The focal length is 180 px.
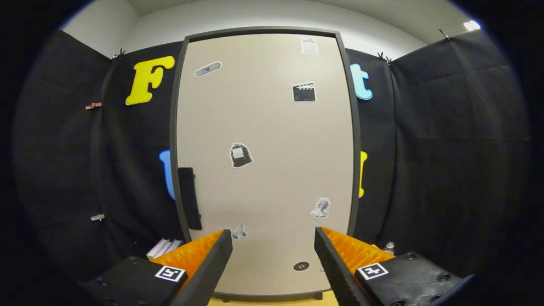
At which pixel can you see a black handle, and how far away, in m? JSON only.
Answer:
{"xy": [189, 198], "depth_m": 0.358}

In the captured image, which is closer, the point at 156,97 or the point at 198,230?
the point at 198,230

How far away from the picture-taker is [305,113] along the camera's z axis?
0.359 meters

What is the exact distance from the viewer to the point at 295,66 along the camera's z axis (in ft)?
1.166

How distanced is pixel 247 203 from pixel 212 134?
0.184m

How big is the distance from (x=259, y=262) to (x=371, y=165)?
861mm

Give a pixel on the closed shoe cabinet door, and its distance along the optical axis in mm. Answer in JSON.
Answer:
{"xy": [269, 169], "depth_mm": 363}

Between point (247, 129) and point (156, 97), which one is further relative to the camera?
point (156, 97)

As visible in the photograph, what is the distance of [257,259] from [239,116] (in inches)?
15.61

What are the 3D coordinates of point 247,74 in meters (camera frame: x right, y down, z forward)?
(-0.054, -0.196, 0.355)

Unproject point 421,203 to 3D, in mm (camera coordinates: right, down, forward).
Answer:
(830, 323, 706)

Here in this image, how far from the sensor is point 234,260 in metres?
0.379

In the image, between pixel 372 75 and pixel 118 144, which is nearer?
pixel 118 144

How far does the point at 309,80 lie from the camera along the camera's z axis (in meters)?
0.357

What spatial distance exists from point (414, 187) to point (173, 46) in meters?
1.691

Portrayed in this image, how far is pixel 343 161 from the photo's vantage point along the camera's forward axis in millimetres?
363

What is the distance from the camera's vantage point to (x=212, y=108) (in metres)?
0.356

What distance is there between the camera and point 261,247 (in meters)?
0.374

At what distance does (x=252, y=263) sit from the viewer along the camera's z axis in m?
0.379
